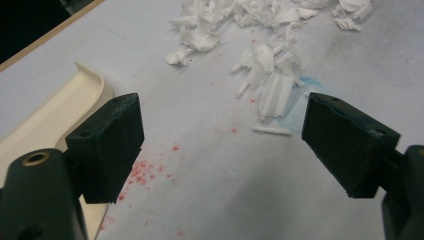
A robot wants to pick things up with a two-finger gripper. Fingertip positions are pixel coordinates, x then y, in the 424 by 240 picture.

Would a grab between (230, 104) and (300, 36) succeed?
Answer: No

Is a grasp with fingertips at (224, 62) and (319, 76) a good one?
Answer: Yes

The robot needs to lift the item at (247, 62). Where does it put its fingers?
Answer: [[229, 60], [313, 81]]

